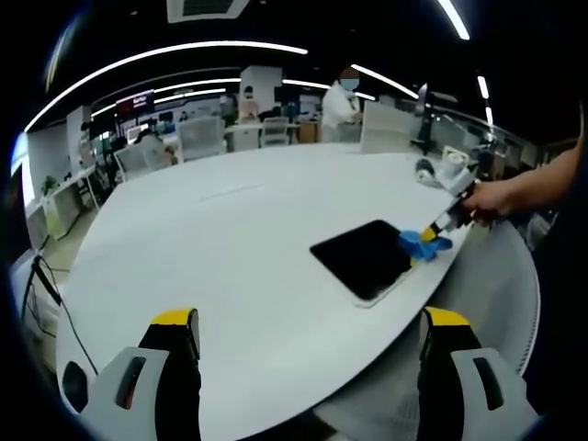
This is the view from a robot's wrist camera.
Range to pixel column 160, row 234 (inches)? 15.6in.
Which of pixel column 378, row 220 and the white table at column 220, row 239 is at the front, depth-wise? The white table at column 220, row 239.
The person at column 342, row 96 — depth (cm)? 148.2cm.
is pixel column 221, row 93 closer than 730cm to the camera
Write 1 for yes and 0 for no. 1
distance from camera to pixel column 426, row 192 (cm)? 71.2cm.
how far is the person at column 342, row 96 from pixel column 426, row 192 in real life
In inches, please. 51.0in.
